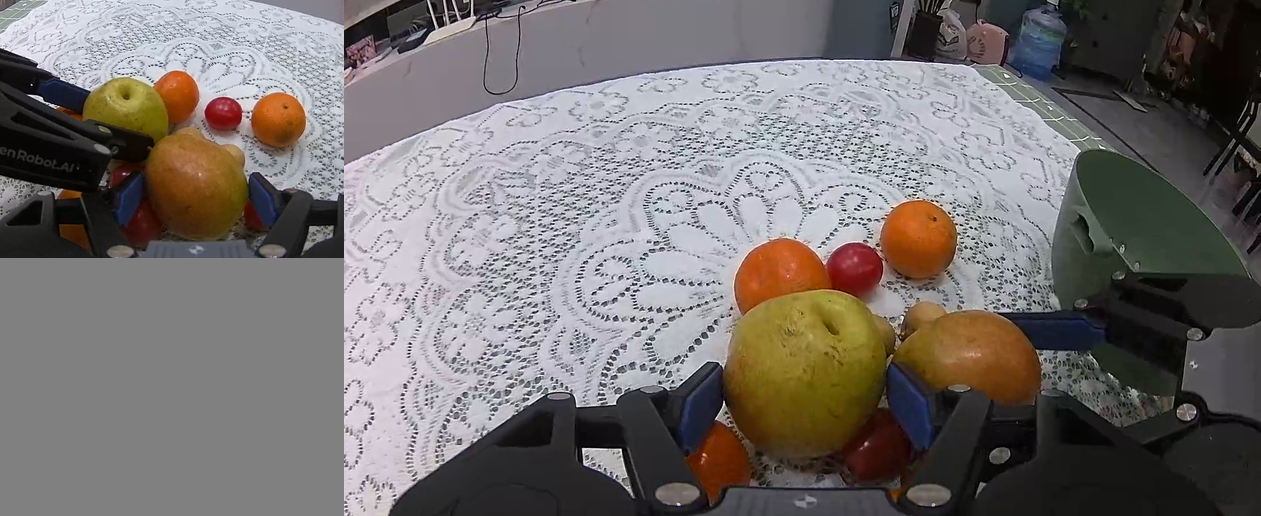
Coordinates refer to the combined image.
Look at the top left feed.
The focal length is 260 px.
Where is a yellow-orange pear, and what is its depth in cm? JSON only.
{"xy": [196, 191], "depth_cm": 11.7}
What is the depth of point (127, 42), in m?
0.344
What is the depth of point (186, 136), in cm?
14.0
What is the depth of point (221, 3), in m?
0.448
